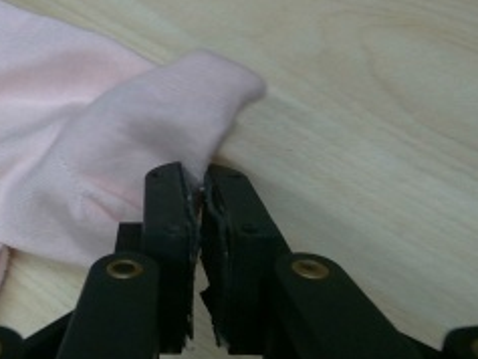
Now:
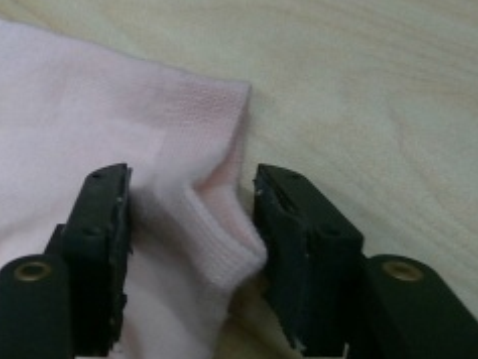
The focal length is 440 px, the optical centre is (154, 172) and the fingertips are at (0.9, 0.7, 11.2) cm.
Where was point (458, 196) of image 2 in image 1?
[418, 104]
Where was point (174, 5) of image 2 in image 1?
out of view
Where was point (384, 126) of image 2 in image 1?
[356, 54]
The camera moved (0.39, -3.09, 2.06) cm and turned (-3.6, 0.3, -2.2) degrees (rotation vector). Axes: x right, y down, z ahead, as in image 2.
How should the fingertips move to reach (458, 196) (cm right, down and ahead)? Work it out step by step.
Match in image 1: (418, 104)
Lens distortion: small
Without the rotation = (418, 104) rotated by (3.6, -0.3, 2.2) degrees = (421, 86)
Disparity in y = 86 − 196 = -110 px
Pixels from centre = 86 − 172 = -86 px
Depth = (focal length × move down − pixels from centre × move ahead) ÷ disparity = (440 × (-3.09) − (-86) × 2.06) ÷ (-110) = (-1359.6 − (-177.16)) ÷ (-110) = -1182.44 ÷ (-110) = 10.7 cm
Right of the camera = (x − centre x) × depth ÷ focal length = (458 − 154) × 10.7 ÷ 440 = 7.4 cm
Down from the camera = (y − centre y) × depth ÷ focal length = (196 − 172) × 10.7 ÷ 440 = 0.6 cm
Offset = (right, down, depth) − fingertips = (7.4, 0.6, 10.7) − (0.9, 0.7, 11.2) = (6.5, -0.1, -0.5) cm
Between the fingers? no
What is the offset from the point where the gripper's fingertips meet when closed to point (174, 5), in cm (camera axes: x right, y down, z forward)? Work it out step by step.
Match in image 1: out of view, so can't triangulate
Estimated depth ≈ 13.3 cm
Right of the camera = (x − centre x) × depth ÷ focal length = (174 − 154) × 13.3 ÷ 440 = 0.6 cm
Down from the camera = (y − centre y) × depth ÷ focal length = (5 − 172) × 13.3 ÷ 440 = -5.0 cm
Offset = (right, down, depth) − fingertips = (0.6, -5.0, 13.3) − (0.9, 0.7, 11.2) = (-0.3, -5.7, 2.1) cm
Between the fingers? no
